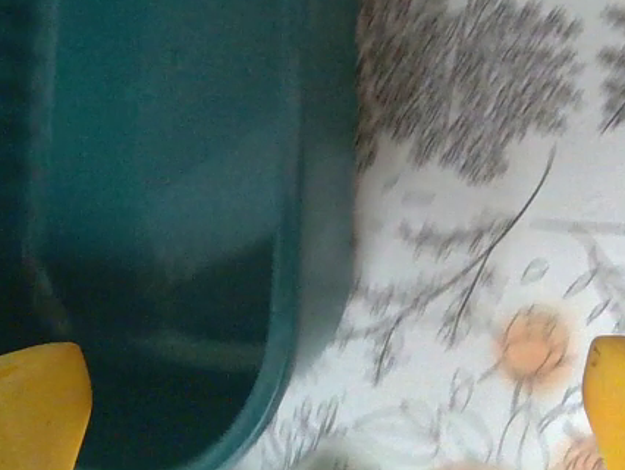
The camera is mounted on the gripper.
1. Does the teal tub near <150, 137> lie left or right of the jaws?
Left, as far as I can tell.
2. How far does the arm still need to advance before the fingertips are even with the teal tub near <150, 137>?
Roughly 12.7 centimeters.
